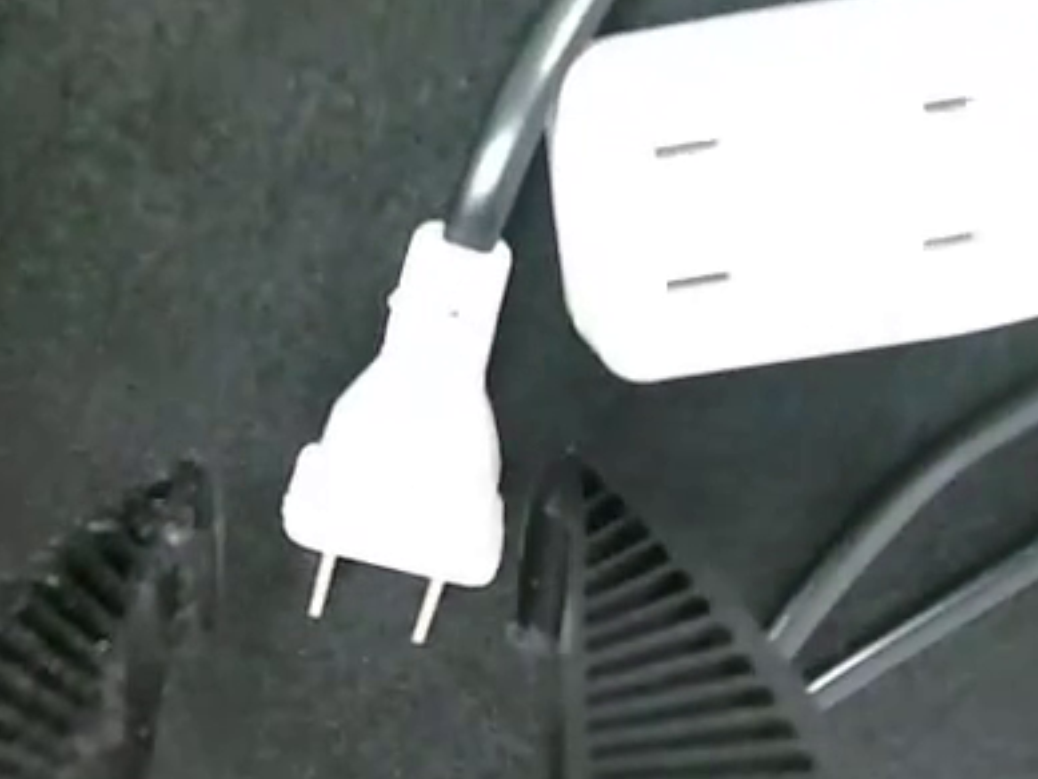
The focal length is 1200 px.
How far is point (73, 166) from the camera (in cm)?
12.0
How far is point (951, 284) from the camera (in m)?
0.103
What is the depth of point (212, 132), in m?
0.118
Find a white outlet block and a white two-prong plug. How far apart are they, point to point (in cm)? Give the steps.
White outlet block: at (860, 169), depth ≈ 10.0 cm
White two-prong plug: at (404, 449), depth ≈ 12.5 cm
Offset in the image plane ≈ 4.4 cm
Depth offset = 12.5 − 10.0 = 2.5 cm
Total distance = √(offset in the image plane² + depth offset²) = √(4.4² + 2.5²) = 5.1 cm
